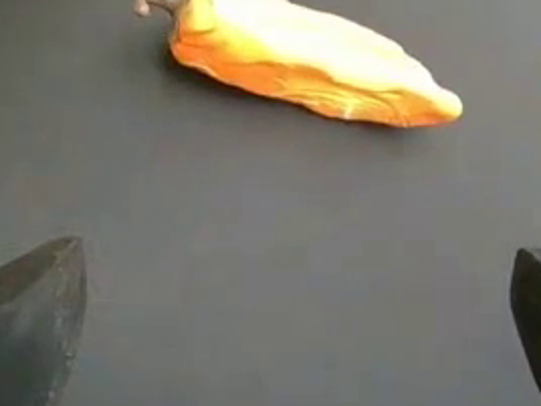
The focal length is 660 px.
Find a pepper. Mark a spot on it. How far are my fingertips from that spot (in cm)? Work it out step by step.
Where the fingertips would meet: pixel (311, 266), depth ≈ 10.9 cm
Pepper: pixel (279, 49), depth ≈ 25.0 cm
Forward = object depth - fingertip depth = 25.0 - 10.9 = 14.1 cm
Right of the fingertips ≈ 0.2 cm
Down from the fingertips ≈ -5.8 cm
Distance = sqrt(forward^2 + right^2 + down^2) = sqrt(14.1^2 + 0.2^2 + (-5.8)^2) = 15.2 cm
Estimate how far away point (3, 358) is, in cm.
7.6
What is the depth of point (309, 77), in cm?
26.1
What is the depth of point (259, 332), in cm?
23.8
